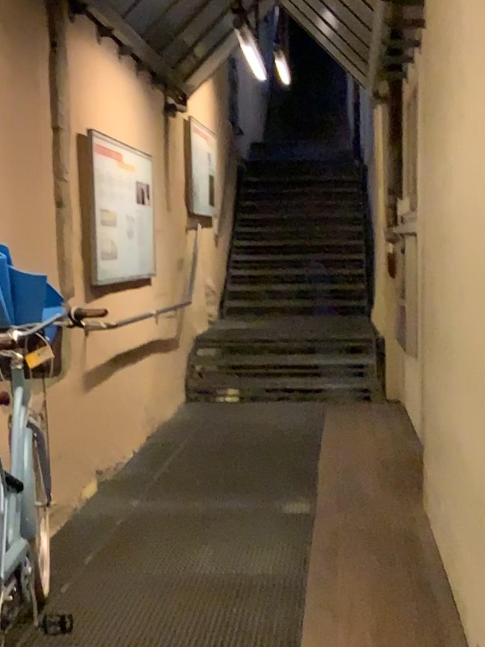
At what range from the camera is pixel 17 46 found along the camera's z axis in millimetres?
4882

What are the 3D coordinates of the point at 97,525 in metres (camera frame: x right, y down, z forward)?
(-0.66, 0.91, 4.85)

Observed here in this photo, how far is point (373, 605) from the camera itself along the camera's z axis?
151 inches

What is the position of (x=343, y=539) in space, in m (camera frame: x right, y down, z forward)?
(0.43, 0.92, 4.53)

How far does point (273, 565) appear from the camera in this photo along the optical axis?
4.26 meters

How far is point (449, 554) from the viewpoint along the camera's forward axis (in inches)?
150

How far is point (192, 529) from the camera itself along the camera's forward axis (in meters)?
4.73

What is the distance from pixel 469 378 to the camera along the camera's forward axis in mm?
3410

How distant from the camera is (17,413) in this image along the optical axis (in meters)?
3.55

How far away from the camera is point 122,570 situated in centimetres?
427

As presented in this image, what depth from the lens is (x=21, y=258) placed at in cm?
476
